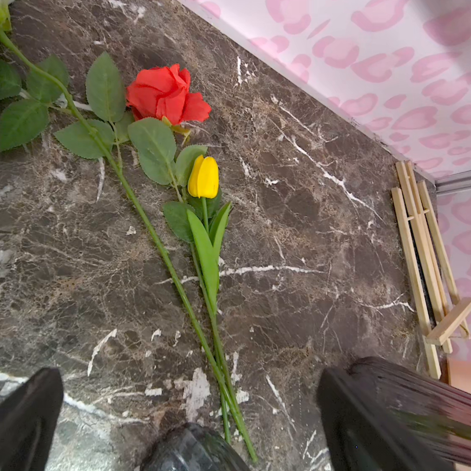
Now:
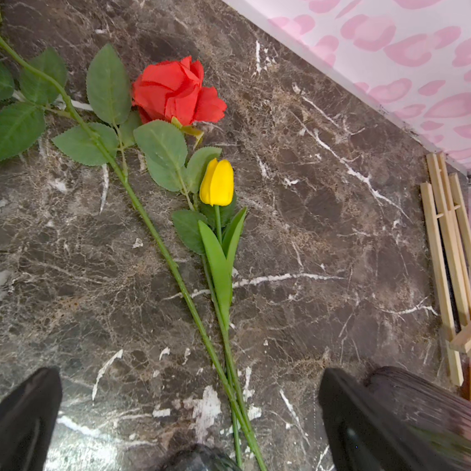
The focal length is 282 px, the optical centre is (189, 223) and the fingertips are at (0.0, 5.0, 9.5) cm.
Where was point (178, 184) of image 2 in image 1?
[168, 177]
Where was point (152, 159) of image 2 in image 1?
[144, 155]
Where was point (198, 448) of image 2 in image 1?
[189, 426]
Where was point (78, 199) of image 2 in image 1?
[77, 188]
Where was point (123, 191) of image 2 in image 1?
[118, 183]
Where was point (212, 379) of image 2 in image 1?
[202, 362]
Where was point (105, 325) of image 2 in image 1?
[100, 305]
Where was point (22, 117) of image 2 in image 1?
[28, 112]
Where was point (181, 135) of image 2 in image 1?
[171, 132]
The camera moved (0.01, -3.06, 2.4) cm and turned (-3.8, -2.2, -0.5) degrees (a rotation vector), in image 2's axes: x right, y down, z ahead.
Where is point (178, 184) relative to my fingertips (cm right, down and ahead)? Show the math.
Same point in image 1: (168, 177)
Lens distortion: small
Without the rotation = (168, 177) rotated by (3.8, 2.2, 0.5) degrees = (179, 158)
Disparity in y = 158 − 184 = -26 px
Pixels from centre = 158 − 223 = -65 px
Depth = (focal length × move down − pixels from centre × move ahead) / disparity = (282 × (-3.06) − (-65) × 2.4) / (-26) = (-862.92 − (-156)) / (-26) = -706.92 / (-26) = 27.2 cm
Right of the camera ≈ -1.1 cm
Down from the camera ≈ -3.6 cm
From the fingertips = (right, down, depth) − fingertips = (-1.1, -3.6, 27.2) − (0.0, 5.0, 9.5) = (-1.1, -8.6, 17.7) cm
Between the fingers? no
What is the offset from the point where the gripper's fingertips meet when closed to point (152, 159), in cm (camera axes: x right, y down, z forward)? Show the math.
Same point in image 1: (144, 155)
Lens distortion: small
Without the rotation = (144, 155) rotated by (3.8, 2.2, 0.5) degrees = (155, 135)
Disparity in y = 135 − 159 = -24 px
Pixels from centre = 135 − 223 = -88 px
Depth = (focal length × move down − pixels from centre × move ahead) / disparity = (282 × (-3.06) − (-88) × 2.4) / (-24) = (-862.92 − (-211.2)) / (-24) = -651.72 / (-24) = 27.2 cm
Right of the camera ≈ -3.6 cm
Down from the camera ≈ -5.7 cm
From the fingertips = (right, down, depth) − fingertips = (-3.6, -5.7, 27.2) − (0.0, 5.0, 9.5) = (-3.6, -10.7, 17.7) cm
Between the fingers? no
